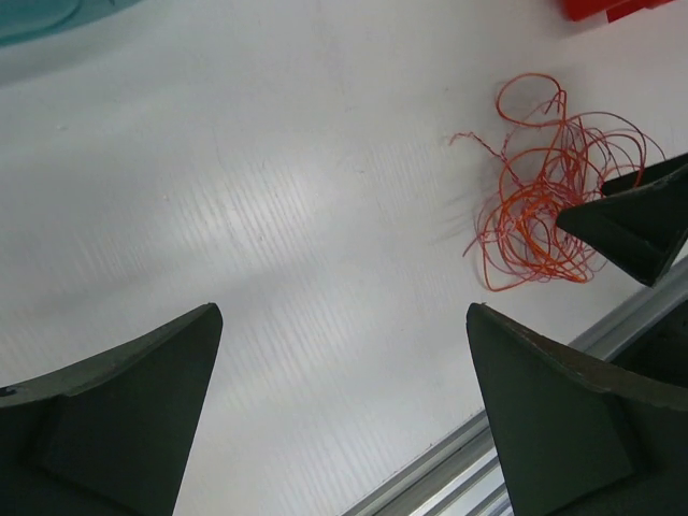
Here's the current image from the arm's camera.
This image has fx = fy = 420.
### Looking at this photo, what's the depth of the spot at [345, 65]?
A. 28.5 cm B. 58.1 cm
A

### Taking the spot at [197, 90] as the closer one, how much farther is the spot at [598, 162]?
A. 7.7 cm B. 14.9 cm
B

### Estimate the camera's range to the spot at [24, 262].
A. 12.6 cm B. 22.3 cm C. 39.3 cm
B

